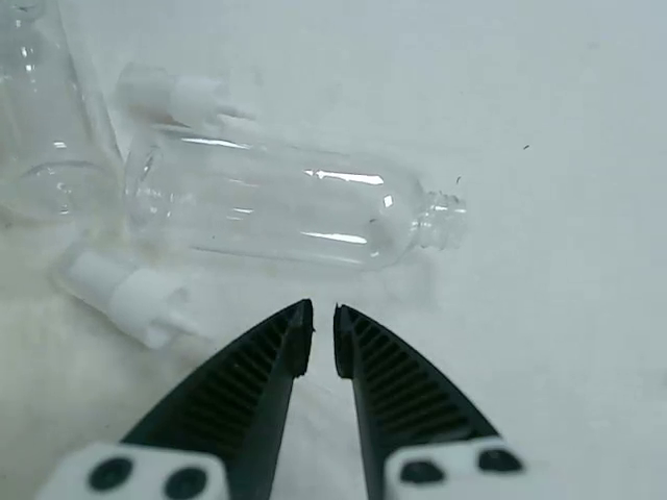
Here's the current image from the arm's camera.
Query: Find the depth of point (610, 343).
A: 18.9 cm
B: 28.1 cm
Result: A
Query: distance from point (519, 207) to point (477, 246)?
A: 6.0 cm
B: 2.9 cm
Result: B
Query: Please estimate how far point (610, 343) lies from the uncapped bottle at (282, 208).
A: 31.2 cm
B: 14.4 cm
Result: B
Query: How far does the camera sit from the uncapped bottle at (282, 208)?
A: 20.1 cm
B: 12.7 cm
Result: A
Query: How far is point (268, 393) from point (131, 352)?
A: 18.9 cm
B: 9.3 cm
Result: B
